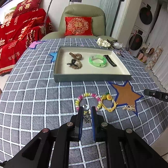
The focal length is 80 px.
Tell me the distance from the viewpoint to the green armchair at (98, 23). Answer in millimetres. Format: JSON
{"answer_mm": 1046}
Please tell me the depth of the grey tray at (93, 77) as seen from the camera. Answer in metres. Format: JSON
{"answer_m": 0.255}
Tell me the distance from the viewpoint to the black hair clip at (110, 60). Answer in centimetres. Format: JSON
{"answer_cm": 36.9}
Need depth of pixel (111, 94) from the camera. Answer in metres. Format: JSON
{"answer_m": 0.243}
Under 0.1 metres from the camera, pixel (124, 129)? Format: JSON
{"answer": false}
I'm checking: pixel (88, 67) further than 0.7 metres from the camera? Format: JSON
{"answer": false}
